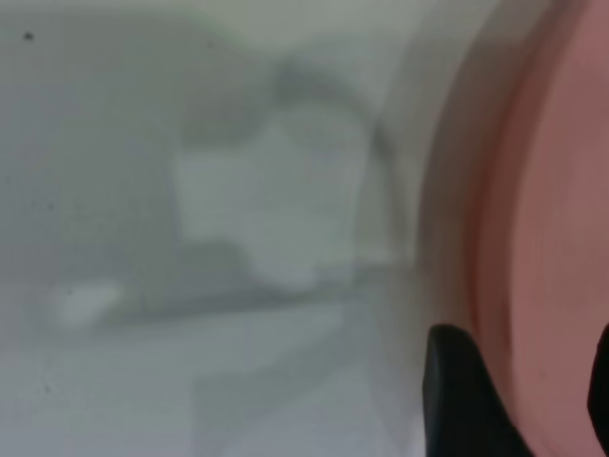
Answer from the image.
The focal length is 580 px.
Measured from the camera, the closer of the surface at (x=5, y=109) and the surface at (x=442, y=396) is the surface at (x=442, y=396).
Measured from the camera, the closer of the surface at (x=9, y=199) and the surface at (x=442, y=418) is the surface at (x=442, y=418).
Measured point to point, the surface at (x=440, y=354) and the surface at (x=442, y=396) are 1.4 cm apart.
By my estimate, the surface at (x=473, y=354) is 11.0 cm from the camera.
The surface at (x=9, y=199) and the surface at (x=5, y=109) sit about 1.8 cm from each other.
Looking through the camera, the surface at (x=440, y=354) is about 11.1 cm away.
The real-world distance between the surface at (x=473, y=354) and the surface at (x=442, y=418) is approximately 2.3 cm.
